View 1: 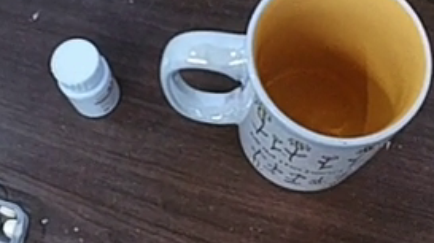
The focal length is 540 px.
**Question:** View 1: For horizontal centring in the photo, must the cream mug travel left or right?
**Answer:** left

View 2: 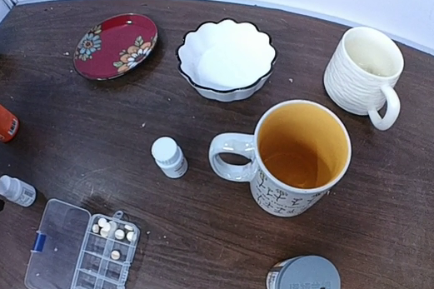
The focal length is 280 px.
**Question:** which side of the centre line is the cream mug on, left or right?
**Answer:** right

